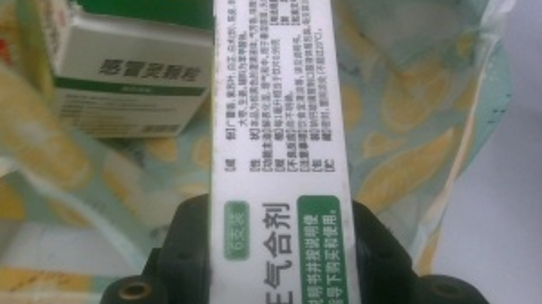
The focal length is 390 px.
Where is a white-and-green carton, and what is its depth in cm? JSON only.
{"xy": [279, 257], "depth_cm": 6.7}
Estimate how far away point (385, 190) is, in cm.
17.2
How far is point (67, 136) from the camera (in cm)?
15.4
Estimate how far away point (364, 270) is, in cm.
6.8
